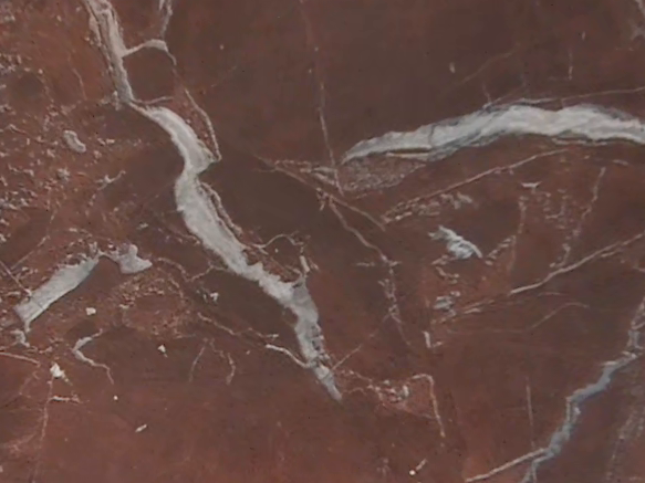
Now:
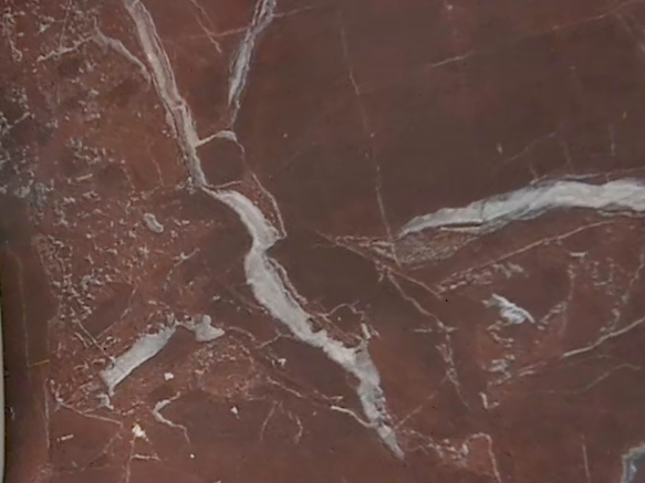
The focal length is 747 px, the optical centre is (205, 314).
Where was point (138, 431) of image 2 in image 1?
[57, 371]
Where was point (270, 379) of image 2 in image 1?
[201, 315]
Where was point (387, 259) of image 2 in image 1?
[329, 186]
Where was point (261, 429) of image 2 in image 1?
[191, 369]
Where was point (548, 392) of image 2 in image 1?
[493, 331]
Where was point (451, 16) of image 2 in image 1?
out of view
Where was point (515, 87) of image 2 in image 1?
[470, 1]
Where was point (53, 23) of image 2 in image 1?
out of view
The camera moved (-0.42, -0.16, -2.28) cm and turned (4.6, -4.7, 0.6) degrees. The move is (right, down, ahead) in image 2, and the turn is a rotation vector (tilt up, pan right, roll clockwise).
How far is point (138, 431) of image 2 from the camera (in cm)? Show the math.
In image 1: (57, 371)
Lens distortion: small, but non-square pixels can throw off triangulation
Depth ≈ 27.8 cm
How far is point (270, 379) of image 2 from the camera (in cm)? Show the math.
In image 1: (201, 315)
Lens distortion: small
With the camera's turn undone = (201, 315) rotated by (-4.6, 4.7, -0.6) degrees = (263, 375)
Disparity in x = 263 - 270 = -7 px, too small to triangulate
Depth ≈ 27.0 cm
